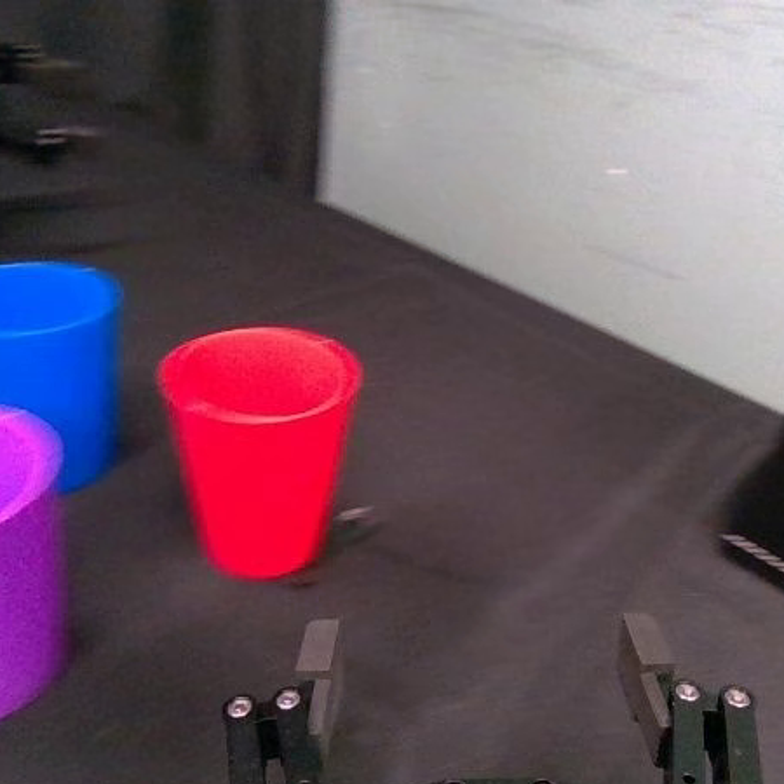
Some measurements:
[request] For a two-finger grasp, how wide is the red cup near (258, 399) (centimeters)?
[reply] around 6.1 cm
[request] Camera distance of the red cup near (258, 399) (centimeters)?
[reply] around 27.6 cm
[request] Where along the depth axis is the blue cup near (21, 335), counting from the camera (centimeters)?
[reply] around 23.6 cm
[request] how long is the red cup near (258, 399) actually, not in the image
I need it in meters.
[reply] around 0.095 m
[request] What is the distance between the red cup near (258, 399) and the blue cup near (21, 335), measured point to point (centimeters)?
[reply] around 8.5 cm
